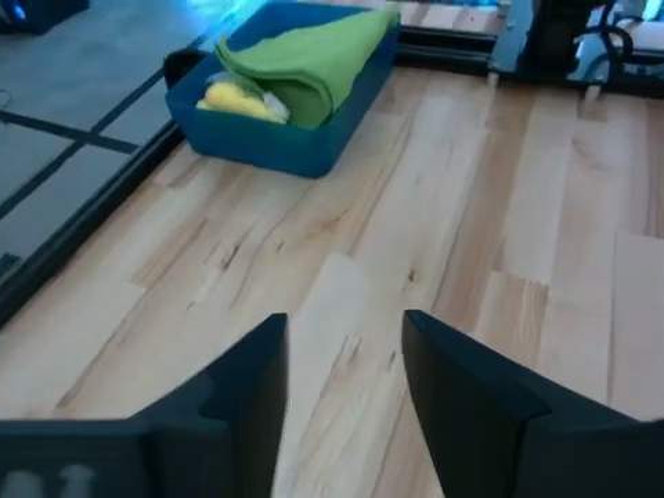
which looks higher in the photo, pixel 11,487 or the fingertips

the fingertips

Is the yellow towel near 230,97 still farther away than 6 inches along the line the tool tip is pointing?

yes

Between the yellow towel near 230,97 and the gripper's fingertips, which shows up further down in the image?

the gripper's fingertips

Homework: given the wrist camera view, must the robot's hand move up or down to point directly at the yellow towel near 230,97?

up

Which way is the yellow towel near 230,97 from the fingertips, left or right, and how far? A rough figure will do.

left 3 inches

